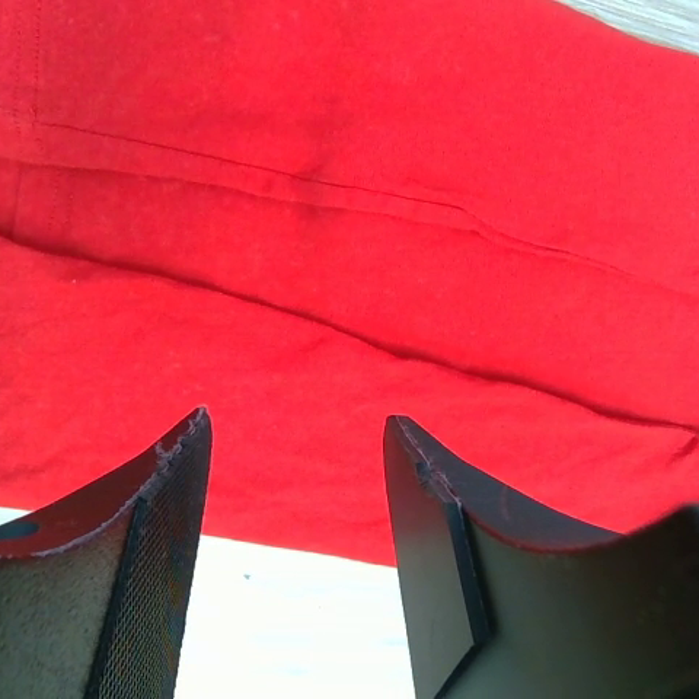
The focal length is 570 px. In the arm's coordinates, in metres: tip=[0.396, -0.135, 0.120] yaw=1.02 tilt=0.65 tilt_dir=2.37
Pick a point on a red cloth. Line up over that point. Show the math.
Red cloth: pixel (315, 219)
Spot straight below the gripper: (264, 336)
Gap right in the image ≈ 0.022 m
Gap up in the image ≈ 0.050 m
Image right, in the arm's axes = (cos(yaw), sin(yaw)) = (cos(1.02), sin(1.02)) = (0.523, 0.852)
Image up, in the arm's axes = (-sin(yaw), cos(yaw)) = (-0.852, 0.523)
Move = gap right × image right + gap up × image up = 0.022 × (0.523, 0.852) + 0.050 × (-0.852, 0.523) = (-0.031, 0.045) m
Goal = tip + move = (0.396, -0.135) + (-0.031, 0.045) = (0.365, -0.090) m
Distance to move = √((-0.031)² + 0.045²) = 0.055 m
Lined up already (within 0.02 m)? 0.055 ≥ 0.02, so no
